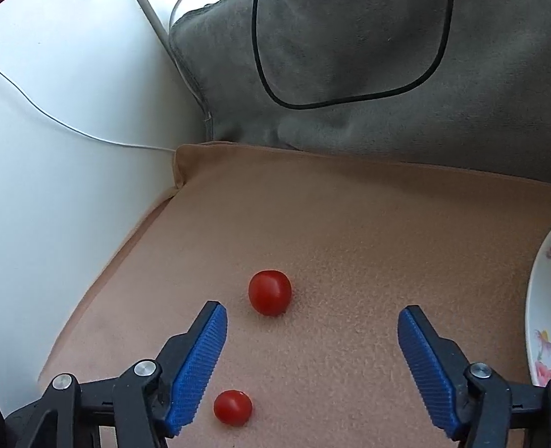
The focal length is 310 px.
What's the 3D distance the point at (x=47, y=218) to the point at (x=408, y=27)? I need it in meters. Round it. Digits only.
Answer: 0.41
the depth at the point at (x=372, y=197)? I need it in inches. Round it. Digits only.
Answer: 10
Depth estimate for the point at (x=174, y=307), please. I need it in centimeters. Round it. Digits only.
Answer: 27
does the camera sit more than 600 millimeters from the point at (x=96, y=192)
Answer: no
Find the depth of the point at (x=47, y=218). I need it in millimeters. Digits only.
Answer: 295
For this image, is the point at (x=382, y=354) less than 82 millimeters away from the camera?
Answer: no
